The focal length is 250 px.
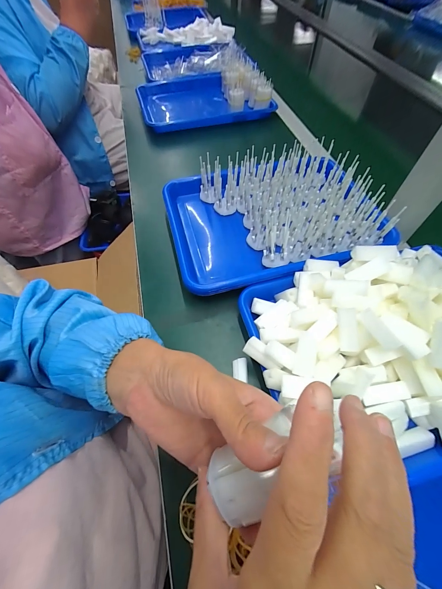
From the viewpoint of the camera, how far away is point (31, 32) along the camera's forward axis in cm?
66.1

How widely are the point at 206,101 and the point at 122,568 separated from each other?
102.0cm

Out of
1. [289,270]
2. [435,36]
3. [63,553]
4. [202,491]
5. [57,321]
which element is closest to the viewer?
[202,491]

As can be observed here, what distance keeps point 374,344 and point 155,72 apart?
1.011 metres

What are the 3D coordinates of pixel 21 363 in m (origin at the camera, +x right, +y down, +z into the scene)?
(-0.187, 0.064, 0.239)

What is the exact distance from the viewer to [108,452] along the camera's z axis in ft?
0.932

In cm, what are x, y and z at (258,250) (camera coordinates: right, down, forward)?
(5.9, -6.9, 39.9)

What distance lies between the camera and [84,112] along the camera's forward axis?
83.1cm

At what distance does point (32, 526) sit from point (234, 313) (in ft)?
0.878

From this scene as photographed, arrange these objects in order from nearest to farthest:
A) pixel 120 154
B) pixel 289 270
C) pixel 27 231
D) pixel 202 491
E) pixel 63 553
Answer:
pixel 202 491 → pixel 63 553 → pixel 289 270 → pixel 27 231 → pixel 120 154

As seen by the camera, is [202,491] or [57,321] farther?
[57,321]

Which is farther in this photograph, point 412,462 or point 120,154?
point 120,154

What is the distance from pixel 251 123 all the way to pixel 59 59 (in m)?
0.541

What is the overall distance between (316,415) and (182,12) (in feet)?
5.498

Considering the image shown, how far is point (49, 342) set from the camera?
0.245 metres

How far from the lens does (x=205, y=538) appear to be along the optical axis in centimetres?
13.3

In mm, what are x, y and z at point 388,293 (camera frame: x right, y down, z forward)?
(187, -1, 285)

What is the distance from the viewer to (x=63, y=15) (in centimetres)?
82.5

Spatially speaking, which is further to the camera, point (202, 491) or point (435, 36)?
point (435, 36)

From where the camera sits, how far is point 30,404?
0.223m

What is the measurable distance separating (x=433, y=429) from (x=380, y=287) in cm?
15.4

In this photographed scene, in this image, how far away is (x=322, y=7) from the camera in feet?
5.565

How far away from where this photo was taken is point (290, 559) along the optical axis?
8.6 centimetres
